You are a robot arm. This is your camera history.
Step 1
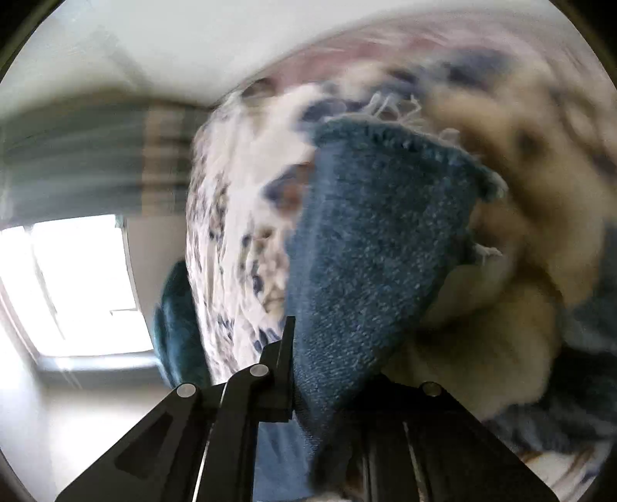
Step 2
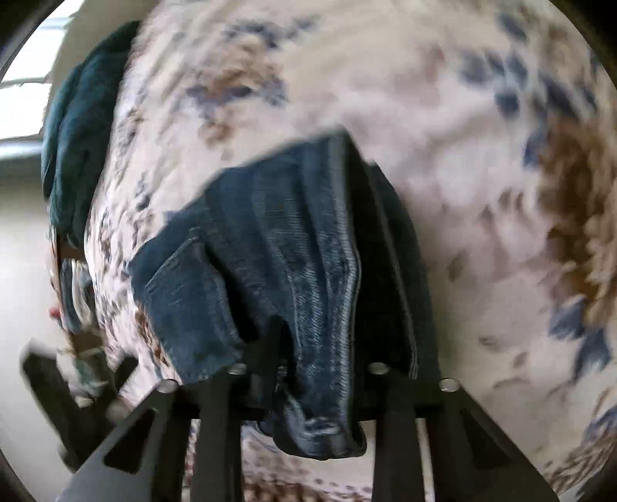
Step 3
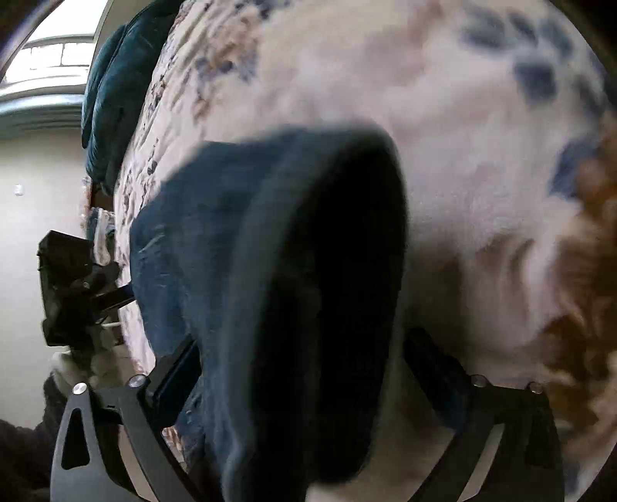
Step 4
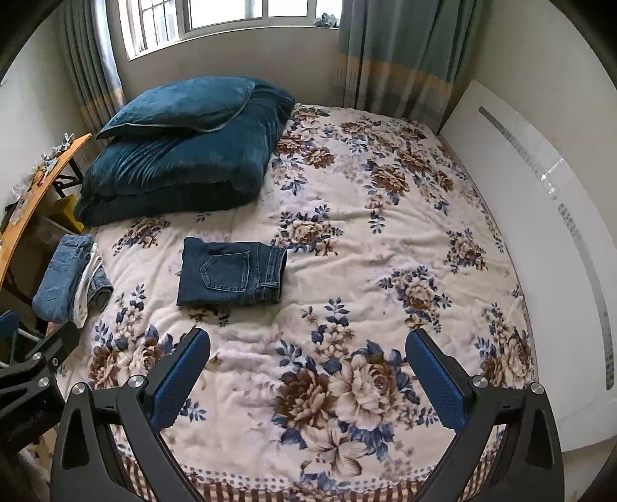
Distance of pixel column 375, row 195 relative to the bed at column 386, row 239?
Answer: around 0.187 m
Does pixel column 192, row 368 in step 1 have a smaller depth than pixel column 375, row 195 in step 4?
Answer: no
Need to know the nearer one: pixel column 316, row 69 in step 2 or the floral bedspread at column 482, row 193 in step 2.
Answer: the floral bedspread at column 482, row 193 in step 2
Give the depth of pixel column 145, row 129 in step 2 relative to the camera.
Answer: around 0.333 m
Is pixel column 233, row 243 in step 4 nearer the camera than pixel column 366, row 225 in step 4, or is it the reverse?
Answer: pixel column 233, row 243 in step 4
